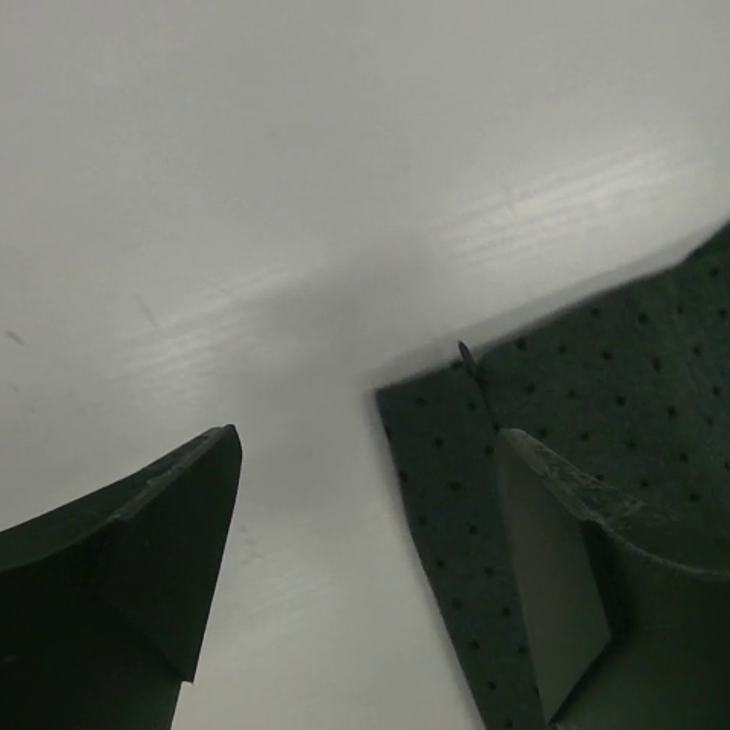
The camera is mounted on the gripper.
> Forward distance along the tool axis, fingertips to the dotted cloth @ <707, 387>?
(1) 152 mm
(2) 83 mm
(2) 83 mm
> How much lateral travel brings the tool tip in line with the dotted cloth @ <707, 387>?
(1) 146 mm right
(2) 146 mm left
(1) 146 mm right
